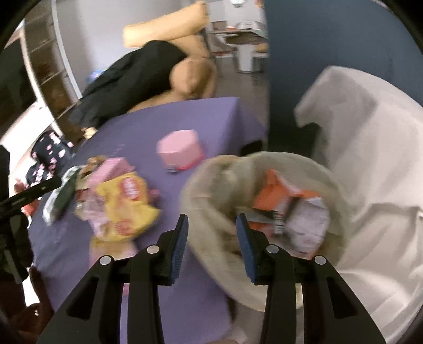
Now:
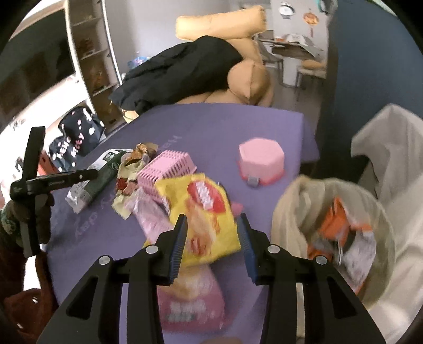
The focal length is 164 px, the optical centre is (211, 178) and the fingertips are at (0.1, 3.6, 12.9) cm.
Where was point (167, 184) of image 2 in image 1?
[103, 185]
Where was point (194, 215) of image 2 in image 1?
[121, 205]
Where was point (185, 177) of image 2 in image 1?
[119, 177]
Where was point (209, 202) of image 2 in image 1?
[134, 193]
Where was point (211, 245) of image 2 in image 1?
[135, 225]
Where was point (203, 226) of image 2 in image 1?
[129, 212]
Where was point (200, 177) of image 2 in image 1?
[129, 175]
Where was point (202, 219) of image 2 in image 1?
[128, 207]
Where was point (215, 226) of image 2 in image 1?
[139, 210]
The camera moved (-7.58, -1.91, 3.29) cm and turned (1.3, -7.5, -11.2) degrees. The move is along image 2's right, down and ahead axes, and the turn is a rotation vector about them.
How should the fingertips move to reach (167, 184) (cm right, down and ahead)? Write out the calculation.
Match in image 1: (103, 185)
Lens distortion: too large to triangulate
Estimated depth ≈ 18.7 cm
Right of the camera ≈ -5.2 cm
Down from the camera ≈ 0.7 cm
From the fingertips = (right, down, depth) - fingertips = (-5.2, 0.7, 18.7) - (0.1, 3.6, 12.9) = (-5.3, -2.9, 5.8) cm
Would closing now pinch that exact spot? no
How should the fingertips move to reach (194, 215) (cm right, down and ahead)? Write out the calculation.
Match in image 1: (121, 205)
Lens distortion: too large to triangulate
Estimated depth ≈ 16.2 cm
Right of the camera = (x - centre x) * depth / focal length = (194 - 211) * 16.2 / 164 = -1.7 cm
Down from the camera = (y - centre y) * depth / focal length = (215 - 178) * 16.2 / 164 = 3.7 cm
From the fingertips = (right, down, depth) - fingertips = (-1.7, 3.7, 16.2) - (0.1, 3.6, 12.9) = (-1.8, 0.1, 3.3) cm
Would closing now pinch that exact spot? no
